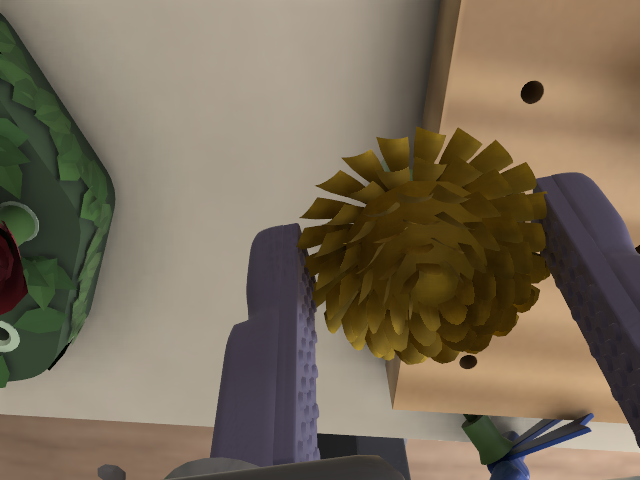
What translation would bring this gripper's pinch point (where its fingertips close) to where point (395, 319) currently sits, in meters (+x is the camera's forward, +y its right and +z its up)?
(-0.021, 0.017, -0.014)

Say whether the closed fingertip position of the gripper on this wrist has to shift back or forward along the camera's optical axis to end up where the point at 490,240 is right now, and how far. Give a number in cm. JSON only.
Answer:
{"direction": "back", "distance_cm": 2.7}

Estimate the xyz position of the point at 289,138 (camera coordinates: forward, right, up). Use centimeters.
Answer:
(26.9, -1.6, 5.3)

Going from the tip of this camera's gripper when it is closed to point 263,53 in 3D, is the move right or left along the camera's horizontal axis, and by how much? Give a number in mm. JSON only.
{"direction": "left", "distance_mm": 25}

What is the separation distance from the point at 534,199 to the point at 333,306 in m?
0.05

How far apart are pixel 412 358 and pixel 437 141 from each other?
0.146 ft

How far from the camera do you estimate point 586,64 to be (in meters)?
0.21

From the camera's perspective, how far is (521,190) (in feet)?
0.34

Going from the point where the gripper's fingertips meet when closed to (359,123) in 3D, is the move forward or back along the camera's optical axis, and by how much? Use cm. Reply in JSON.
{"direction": "forward", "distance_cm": 14.6}

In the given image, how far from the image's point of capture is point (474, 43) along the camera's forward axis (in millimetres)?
211

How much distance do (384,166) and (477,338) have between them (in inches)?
2.86

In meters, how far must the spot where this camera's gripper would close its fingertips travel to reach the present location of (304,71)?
0.16

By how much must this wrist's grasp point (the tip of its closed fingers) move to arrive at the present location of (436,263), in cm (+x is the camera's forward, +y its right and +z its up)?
(-2.3, 2.4, -0.3)

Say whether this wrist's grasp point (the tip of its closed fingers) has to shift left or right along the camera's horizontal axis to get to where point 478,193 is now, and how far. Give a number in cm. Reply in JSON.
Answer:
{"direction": "right", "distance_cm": 3.1}

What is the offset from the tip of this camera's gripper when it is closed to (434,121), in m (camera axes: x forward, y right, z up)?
(0.117, 0.055, 0.056)

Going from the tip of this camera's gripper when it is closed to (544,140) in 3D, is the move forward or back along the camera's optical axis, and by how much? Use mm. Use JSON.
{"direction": "forward", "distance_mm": 108}

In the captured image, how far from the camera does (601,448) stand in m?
0.36

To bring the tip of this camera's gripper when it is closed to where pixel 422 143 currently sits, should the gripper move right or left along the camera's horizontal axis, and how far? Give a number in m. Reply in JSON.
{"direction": "right", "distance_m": 0.023}

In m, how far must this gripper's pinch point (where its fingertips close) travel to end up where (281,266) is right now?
0.02

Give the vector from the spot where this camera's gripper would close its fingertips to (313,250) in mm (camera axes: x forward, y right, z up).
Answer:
(177, -1, -5)
